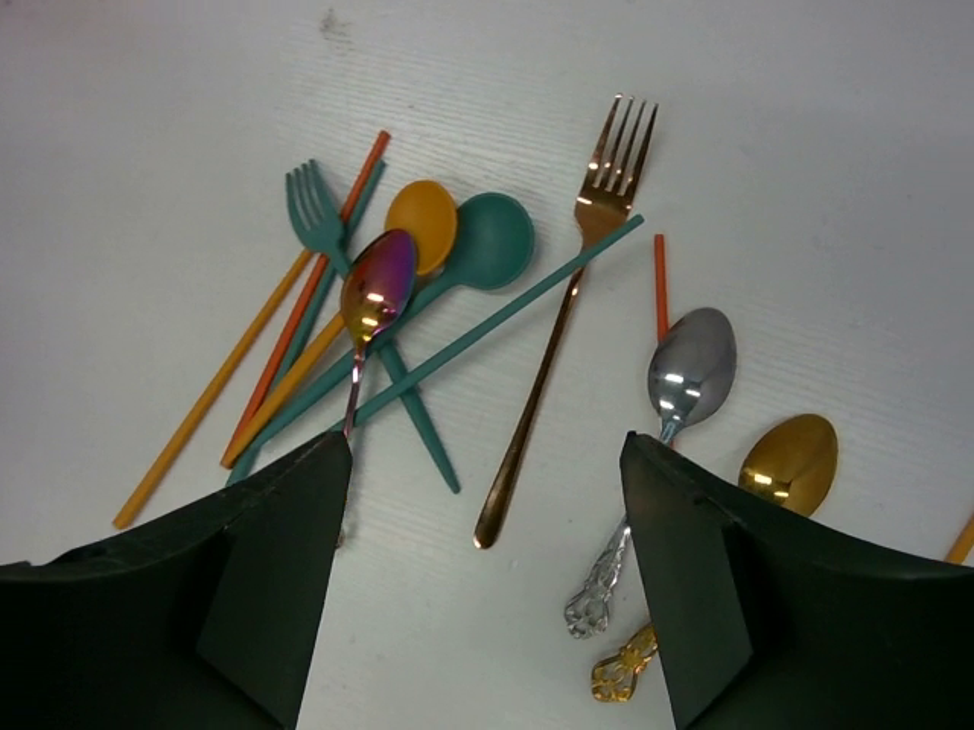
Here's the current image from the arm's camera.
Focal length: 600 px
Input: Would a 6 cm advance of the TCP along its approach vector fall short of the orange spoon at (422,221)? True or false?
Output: True.
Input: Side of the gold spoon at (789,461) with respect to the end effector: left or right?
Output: Right.
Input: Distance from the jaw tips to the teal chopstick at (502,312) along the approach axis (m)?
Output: 0.107 m.
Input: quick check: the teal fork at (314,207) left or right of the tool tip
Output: Left.
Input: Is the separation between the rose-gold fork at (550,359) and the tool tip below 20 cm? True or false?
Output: True.
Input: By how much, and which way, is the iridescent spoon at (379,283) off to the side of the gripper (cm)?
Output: Left: 4.7 cm.
